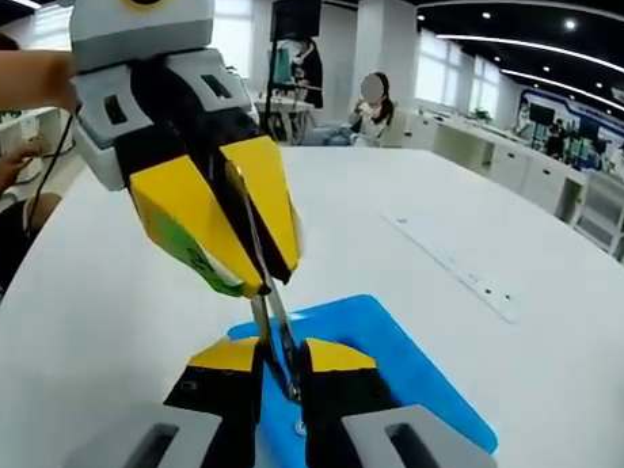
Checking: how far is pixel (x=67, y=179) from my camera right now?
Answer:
204.4 centimetres
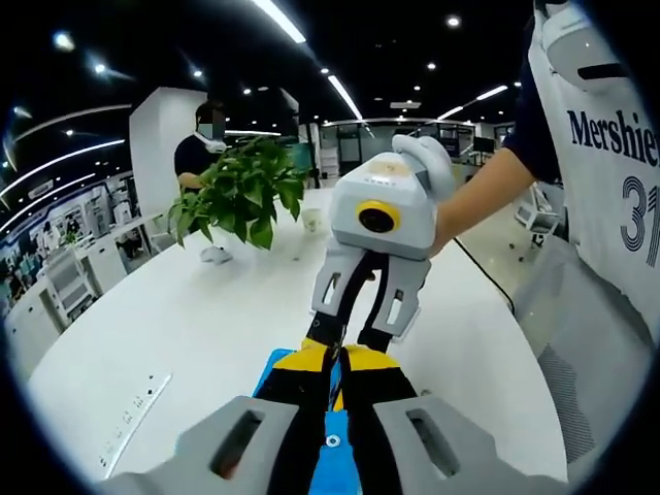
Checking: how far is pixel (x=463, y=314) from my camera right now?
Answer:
32.4 centimetres
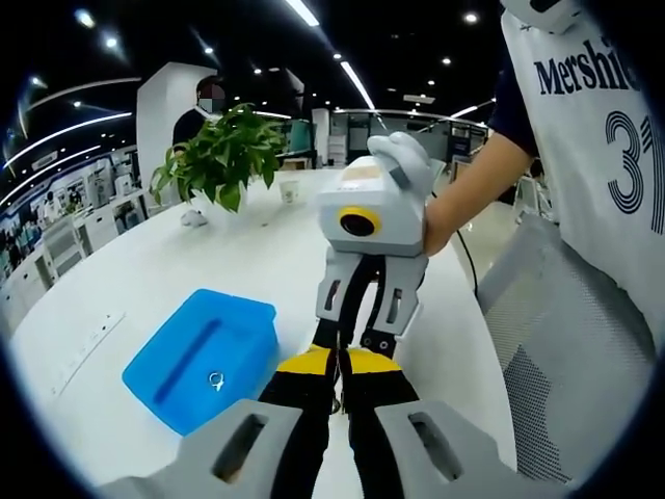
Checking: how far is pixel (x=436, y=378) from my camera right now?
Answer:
18.5 centimetres
